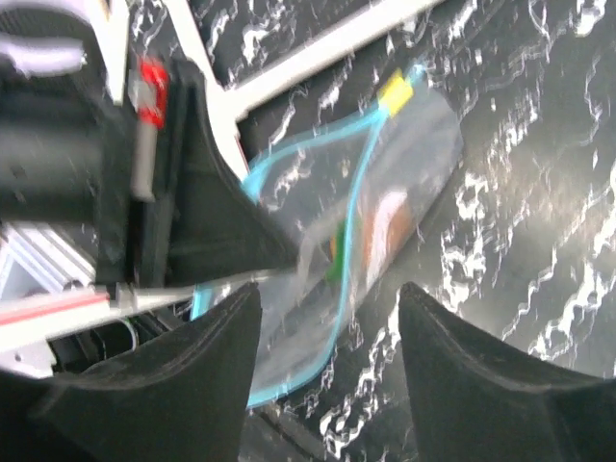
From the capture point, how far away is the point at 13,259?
2.358ft

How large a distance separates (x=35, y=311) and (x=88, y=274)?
45.3cm

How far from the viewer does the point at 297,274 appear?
23.9 cm

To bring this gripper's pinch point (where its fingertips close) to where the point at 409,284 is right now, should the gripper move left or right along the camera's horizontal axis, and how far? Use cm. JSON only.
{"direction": "right", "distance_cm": 2.9}

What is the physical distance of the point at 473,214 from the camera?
0.402 m

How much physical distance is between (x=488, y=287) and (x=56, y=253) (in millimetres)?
633

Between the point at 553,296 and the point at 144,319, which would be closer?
the point at 553,296

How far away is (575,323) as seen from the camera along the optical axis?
0.368 meters

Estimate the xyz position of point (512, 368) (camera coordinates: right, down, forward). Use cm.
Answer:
(3.6, 2.4, 7.1)

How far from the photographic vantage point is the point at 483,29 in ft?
1.278

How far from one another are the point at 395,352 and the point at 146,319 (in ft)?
1.142

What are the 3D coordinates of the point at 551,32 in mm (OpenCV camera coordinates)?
(221, -181, 365)

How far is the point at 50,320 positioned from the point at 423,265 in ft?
1.062

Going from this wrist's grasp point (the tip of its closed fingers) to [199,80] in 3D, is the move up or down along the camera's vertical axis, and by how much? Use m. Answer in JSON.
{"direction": "up", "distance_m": 0.077}

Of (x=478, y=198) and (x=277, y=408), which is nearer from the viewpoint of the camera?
(x=478, y=198)

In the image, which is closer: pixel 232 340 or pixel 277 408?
pixel 232 340

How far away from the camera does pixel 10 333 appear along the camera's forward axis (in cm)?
21.6

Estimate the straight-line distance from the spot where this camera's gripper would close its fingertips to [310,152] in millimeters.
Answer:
78

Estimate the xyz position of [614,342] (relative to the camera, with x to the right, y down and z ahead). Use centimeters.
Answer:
(27.6, 10.0, 35.5)

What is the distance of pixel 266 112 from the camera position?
49.6 centimetres

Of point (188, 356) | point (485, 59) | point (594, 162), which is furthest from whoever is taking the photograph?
point (485, 59)

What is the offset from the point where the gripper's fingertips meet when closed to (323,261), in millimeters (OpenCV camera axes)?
(2, -4, 86)

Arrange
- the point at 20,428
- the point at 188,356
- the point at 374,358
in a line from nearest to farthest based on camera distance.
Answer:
1. the point at 20,428
2. the point at 188,356
3. the point at 374,358

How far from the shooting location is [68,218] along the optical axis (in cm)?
16.6

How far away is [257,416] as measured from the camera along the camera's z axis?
52.6 centimetres

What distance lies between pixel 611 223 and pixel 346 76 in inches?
11.67

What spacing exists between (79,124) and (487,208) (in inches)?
13.88
